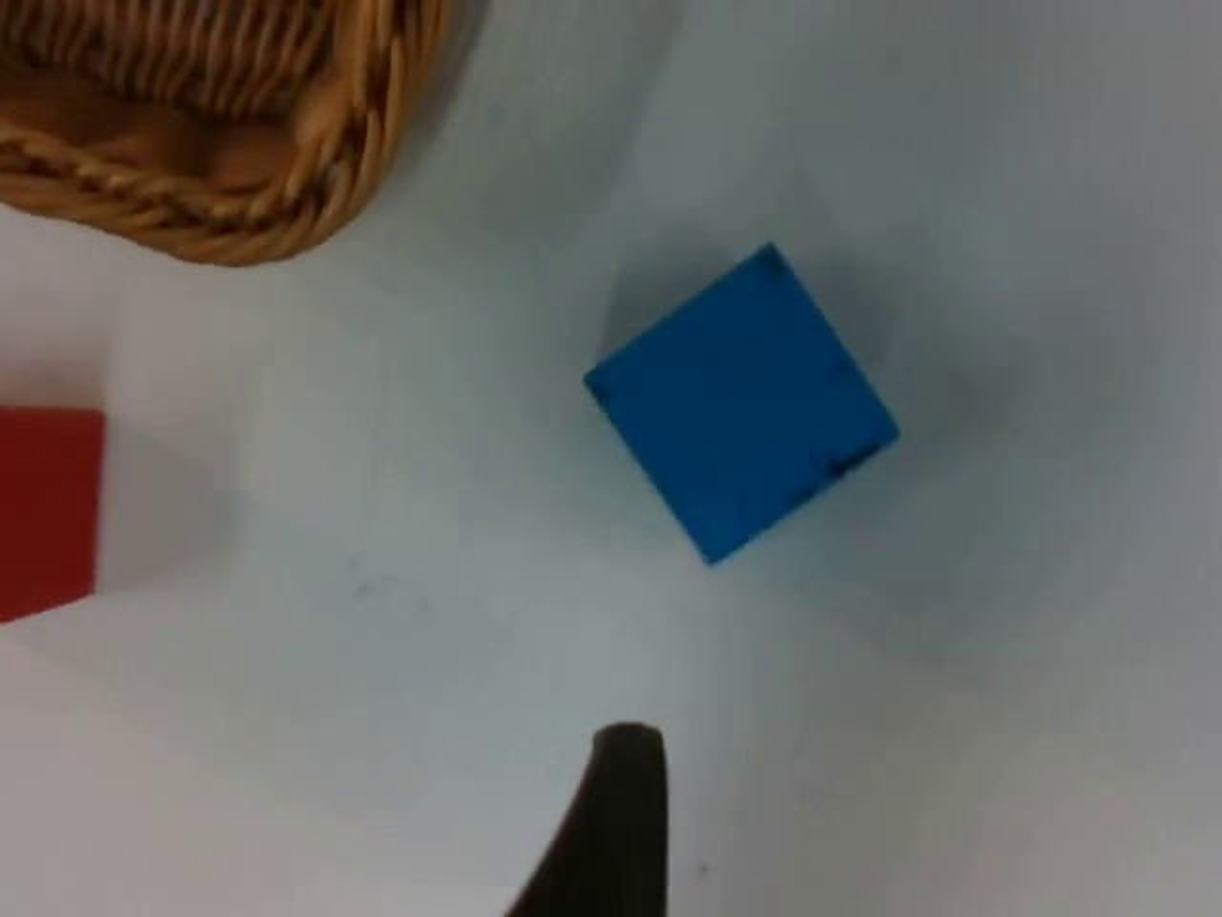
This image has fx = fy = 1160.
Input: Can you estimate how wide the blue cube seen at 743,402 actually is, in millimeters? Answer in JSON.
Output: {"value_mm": 50}
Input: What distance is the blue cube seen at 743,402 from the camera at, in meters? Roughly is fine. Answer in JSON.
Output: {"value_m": 0.25}
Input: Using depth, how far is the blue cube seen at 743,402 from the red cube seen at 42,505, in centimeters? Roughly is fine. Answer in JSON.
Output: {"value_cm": 17}
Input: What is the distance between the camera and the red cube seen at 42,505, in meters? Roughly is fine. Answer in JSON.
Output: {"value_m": 0.28}
